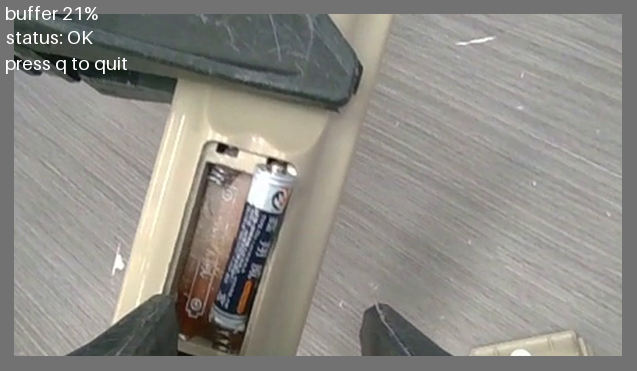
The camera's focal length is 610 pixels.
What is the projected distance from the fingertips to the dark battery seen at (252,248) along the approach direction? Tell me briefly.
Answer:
1 cm forward.
